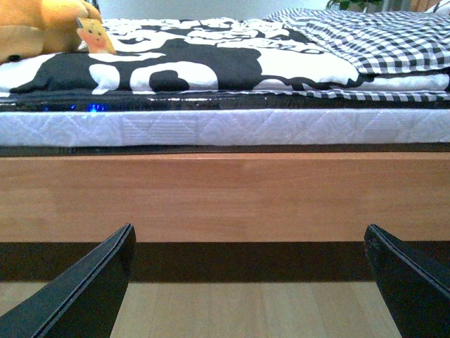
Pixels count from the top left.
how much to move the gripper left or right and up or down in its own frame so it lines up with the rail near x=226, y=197 left: 7 mm; down: 177 mm
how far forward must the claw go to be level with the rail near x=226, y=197 272 mm
